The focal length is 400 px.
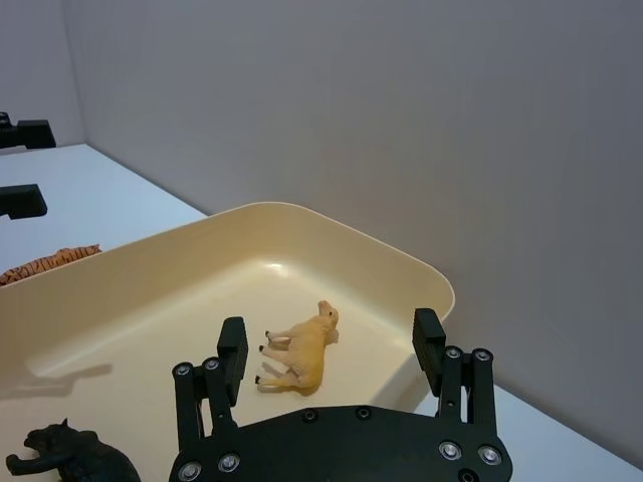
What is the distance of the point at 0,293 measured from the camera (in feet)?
0.926

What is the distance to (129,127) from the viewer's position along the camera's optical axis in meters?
0.622

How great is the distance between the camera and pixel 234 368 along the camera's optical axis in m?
0.153

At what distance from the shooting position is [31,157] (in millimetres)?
666

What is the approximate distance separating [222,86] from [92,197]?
10.55 inches

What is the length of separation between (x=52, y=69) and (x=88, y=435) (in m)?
0.643

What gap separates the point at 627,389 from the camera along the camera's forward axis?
29.8 cm

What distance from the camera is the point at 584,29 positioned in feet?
0.809

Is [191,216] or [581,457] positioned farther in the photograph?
[191,216]

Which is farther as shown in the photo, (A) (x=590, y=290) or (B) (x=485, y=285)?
(B) (x=485, y=285)

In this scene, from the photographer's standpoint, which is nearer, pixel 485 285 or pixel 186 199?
pixel 485 285

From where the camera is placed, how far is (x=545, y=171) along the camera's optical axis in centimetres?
28.6

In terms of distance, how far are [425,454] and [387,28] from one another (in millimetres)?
320

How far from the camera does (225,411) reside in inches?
5.33

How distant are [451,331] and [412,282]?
0.063m

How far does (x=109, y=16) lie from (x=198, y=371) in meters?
0.604

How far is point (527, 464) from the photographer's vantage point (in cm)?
29.3

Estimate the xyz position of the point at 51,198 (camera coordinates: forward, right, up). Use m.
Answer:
(0.559, -0.389, 0.061)

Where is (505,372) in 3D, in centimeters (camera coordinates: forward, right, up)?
(35.4, 16.5, -11.8)

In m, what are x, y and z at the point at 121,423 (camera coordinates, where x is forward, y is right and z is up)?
(0.284, -0.147, -0.133)

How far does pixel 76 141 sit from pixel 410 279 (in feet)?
2.246

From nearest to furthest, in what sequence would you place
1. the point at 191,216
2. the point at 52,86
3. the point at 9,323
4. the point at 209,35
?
the point at 9,323 < the point at 209,35 < the point at 191,216 < the point at 52,86

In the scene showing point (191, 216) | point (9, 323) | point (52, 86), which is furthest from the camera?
point (52, 86)
